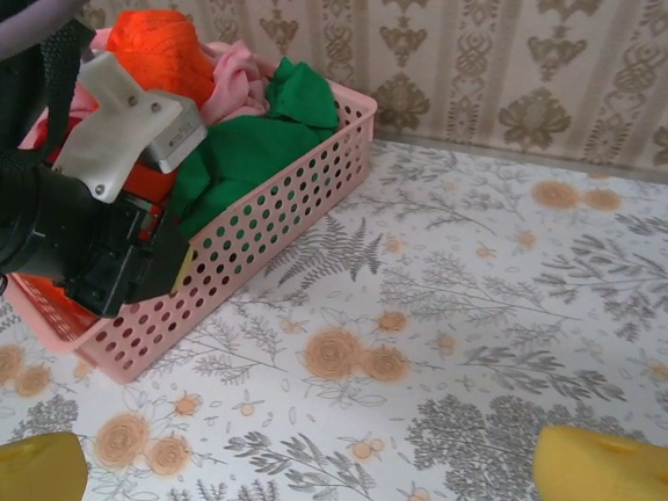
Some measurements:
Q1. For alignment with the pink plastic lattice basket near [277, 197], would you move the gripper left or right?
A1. left

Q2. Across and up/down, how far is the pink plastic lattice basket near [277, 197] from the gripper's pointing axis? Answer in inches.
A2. left: 0.8 and down: 1.1

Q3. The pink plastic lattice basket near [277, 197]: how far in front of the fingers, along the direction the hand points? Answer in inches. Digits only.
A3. 11.9

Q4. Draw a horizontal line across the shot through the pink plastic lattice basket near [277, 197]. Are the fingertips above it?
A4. no

